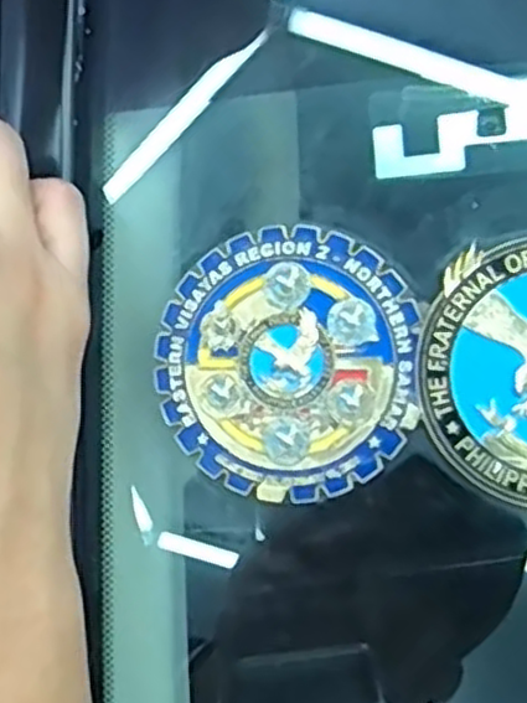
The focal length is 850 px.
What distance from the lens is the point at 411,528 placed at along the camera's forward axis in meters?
0.71

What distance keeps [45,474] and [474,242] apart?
0.13 meters

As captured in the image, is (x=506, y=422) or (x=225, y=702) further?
(x=225, y=702)

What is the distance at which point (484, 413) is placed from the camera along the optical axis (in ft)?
0.73

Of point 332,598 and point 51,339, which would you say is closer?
point 51,339

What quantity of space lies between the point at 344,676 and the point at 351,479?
15.45 inches

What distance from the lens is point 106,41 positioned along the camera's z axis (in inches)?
9.96

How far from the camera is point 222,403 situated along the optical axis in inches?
9.22

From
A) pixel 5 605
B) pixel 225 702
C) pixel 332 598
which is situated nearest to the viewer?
pixel 5 605

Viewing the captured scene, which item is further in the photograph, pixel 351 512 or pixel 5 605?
pixel 351 512

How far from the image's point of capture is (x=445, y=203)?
0.23m

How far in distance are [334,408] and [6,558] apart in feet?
0.30

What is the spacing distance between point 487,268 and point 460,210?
0.02 metres

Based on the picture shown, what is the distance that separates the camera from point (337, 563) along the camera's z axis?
0.72 metres

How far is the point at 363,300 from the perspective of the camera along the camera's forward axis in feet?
0.75

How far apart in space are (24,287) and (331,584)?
56.2cm

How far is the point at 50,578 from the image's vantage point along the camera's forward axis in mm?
210

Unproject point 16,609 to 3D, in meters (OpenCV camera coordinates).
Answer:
(-0.059, 0.062, 0.203)

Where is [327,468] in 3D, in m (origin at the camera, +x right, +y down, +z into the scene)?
(0.018, 0.032, 0.228)

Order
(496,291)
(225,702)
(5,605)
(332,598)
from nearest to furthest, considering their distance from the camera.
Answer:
(5,605) < (496,291) < (225,702) < (332,598)

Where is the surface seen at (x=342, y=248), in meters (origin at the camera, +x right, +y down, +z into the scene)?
(0.022, -0.028, 0.230)

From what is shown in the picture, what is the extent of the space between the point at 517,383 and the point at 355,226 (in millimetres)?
61

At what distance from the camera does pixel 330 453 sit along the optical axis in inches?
8.99
